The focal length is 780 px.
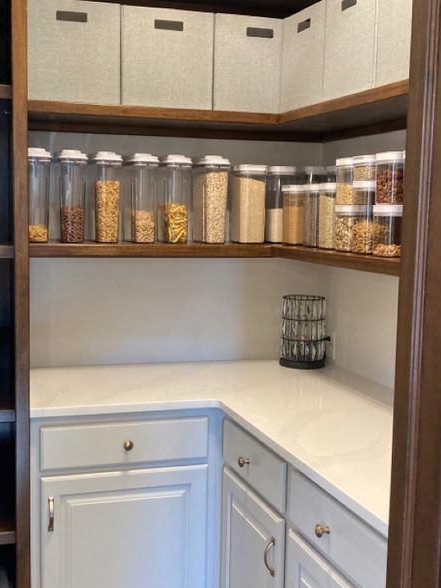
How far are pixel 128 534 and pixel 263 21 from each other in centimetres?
165

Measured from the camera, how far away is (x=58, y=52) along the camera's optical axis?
229 cm

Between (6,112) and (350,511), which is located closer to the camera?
(350,511)

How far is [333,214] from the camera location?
2.30 meters

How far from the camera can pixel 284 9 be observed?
2.71m

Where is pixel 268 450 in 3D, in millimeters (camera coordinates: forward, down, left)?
(2053, 410, -125)

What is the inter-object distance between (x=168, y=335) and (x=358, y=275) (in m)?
0.71

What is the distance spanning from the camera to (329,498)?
1.72m

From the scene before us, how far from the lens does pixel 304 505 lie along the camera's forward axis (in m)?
1.85

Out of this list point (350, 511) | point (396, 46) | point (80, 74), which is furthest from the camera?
point (80, 74)

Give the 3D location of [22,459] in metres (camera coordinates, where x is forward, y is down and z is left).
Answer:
(2.19, 0.47, 0.56)

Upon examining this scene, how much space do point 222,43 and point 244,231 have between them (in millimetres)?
593

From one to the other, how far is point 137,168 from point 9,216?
17.3 inches

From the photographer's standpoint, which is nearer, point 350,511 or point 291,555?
point 350,511

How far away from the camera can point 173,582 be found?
7.95ft

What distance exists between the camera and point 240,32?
2471 mm

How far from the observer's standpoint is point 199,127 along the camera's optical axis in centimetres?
273

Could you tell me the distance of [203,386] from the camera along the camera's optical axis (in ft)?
8.19

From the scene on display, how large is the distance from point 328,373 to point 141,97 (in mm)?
1120

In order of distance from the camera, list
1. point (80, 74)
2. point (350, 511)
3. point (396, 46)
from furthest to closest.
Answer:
point (80, 74) → point (396, 46) → point (350, 511)

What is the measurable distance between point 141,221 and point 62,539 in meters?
0.99

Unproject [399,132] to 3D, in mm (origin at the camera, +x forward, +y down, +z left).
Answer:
(2377, -486, -538)

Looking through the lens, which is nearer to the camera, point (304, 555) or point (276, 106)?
point (304, 555)
